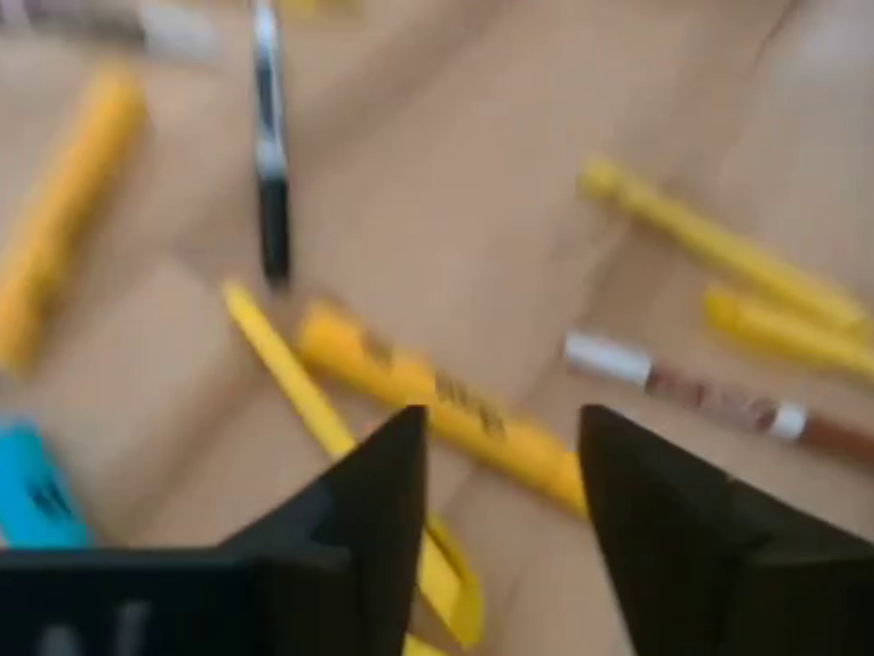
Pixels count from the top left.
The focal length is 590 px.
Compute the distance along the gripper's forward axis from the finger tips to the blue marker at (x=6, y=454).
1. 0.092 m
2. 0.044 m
2.

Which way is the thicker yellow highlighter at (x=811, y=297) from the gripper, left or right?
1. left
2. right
2.

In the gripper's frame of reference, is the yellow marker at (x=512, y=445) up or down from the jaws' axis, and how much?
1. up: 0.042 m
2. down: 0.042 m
2.

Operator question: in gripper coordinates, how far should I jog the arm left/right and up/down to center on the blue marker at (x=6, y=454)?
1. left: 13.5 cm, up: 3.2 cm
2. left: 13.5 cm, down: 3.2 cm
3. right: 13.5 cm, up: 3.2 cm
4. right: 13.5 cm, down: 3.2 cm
2.

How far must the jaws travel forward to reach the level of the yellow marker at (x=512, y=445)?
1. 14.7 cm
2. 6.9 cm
2.

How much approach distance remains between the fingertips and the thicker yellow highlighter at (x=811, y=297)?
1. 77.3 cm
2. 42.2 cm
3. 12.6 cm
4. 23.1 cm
3.

